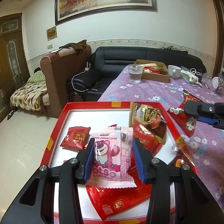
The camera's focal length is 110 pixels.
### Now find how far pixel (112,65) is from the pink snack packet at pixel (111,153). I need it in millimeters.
about 1548 mm

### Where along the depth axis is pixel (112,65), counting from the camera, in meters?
about 1.468 m

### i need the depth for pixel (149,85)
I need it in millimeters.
about 433 mm

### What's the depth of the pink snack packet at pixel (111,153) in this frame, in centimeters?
about 9.9 cm

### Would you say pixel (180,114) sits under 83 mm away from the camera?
no

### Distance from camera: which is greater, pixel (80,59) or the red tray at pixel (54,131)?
pixel (80,59)

